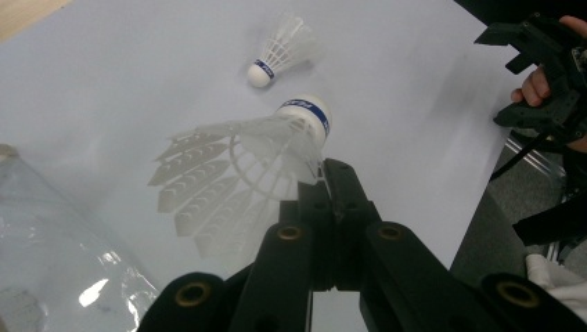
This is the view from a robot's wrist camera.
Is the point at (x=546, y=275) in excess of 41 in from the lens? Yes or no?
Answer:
no
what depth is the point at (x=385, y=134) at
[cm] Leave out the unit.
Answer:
36.2
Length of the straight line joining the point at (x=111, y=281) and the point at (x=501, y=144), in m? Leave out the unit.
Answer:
0.476
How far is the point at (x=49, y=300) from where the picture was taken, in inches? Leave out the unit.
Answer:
9.4
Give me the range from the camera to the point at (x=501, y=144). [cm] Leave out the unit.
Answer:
40.1
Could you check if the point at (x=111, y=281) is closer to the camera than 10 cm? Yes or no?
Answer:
no
